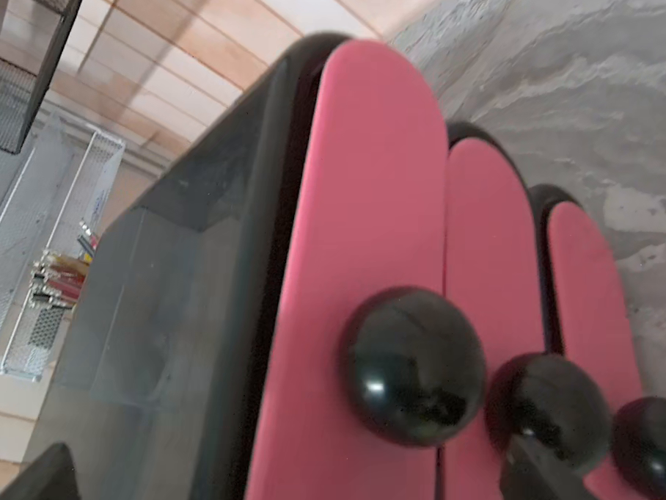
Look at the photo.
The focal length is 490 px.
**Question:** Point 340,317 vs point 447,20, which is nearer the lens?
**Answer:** point 340,317

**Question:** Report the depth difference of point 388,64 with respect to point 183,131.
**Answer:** -61.6cm

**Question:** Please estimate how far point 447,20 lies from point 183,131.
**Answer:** 49.5cm

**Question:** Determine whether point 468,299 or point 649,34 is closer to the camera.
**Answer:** point 468,299

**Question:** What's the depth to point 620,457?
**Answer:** 17.6cm

